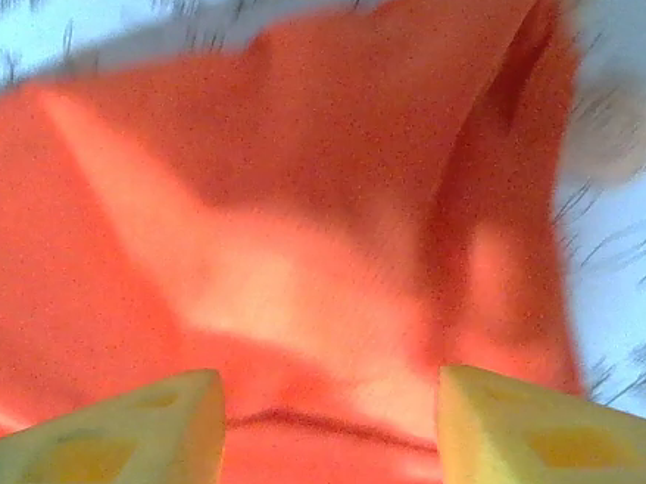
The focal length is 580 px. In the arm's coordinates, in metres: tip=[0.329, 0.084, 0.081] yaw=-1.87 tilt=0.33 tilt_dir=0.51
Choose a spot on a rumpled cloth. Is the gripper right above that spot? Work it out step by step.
Rumpled cloth: pixel (292, 208)
Where the gripper would land: (366, 307)
Error right in the image ≈ -0.017 m
Error up in the image ≈ 0.022 m
Image right, in the arm's axes = (cos(yaw), sin(yaw)) = (cos(-1.87), sin(-1.87)) = (-0.295, -0.956)
Image up, in the arm's axes = (-sin(yaw), cos(yaw)) = (0.956, -0.295)
Move = error right × image right + error up × image up = -0.017 × (-0.295, -0.956) + 0.022 × (0.956, -0.295) = (0.026, 0.010) m
Target = tip + move = (0.329, 0.084) + (0.026, 0.010) = (0.355, 0.094) m
Distance to move = √(0.026² + 0.010²) = 0.028 m
Lined up (within 0.02 m)? 0.028 ≥ 0.02, so no
